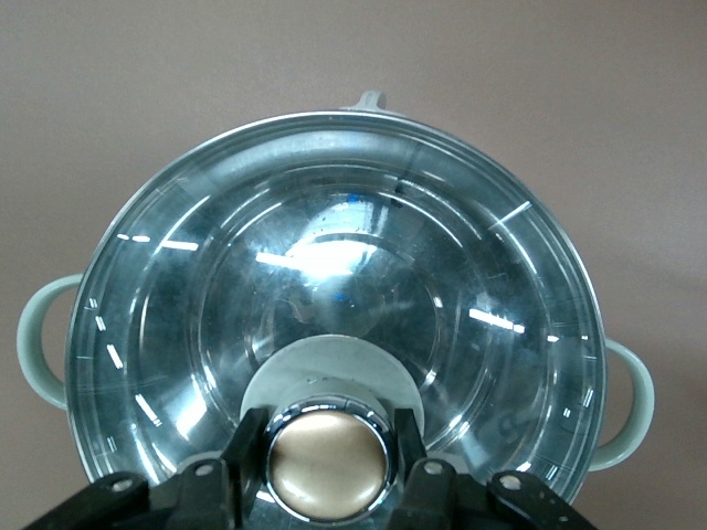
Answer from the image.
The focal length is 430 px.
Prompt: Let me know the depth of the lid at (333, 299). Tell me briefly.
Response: The distance from the camera to the lid at (333, 299) is 197 mm.

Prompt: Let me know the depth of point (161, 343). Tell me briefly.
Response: The distance from the camera to point (161, 343) is 198 mm.

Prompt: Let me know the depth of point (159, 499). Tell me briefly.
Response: The distance from the camera to point (159, 499) is 110 mm.

